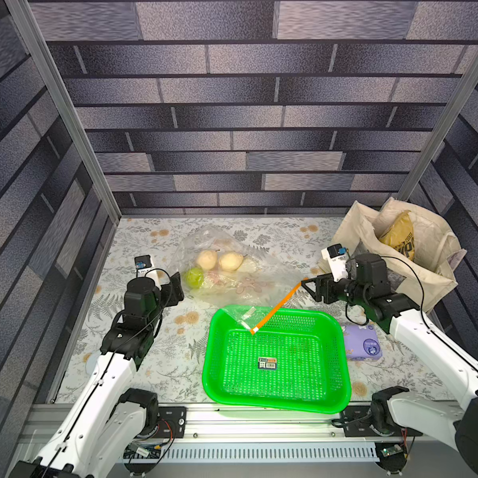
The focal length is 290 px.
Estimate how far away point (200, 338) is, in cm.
90.2
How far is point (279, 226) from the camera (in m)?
1.21
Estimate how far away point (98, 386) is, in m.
0.49
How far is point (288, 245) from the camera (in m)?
1.14
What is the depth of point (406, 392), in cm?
66.5
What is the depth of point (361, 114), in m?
0.94
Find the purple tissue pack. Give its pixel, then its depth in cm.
(363, 341), 82.8 cm
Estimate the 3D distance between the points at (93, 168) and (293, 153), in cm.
73.2
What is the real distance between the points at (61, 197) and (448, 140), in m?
1.25
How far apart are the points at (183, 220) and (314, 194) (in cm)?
55.9
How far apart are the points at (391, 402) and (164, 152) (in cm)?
99.4
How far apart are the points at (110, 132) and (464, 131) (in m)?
1.12
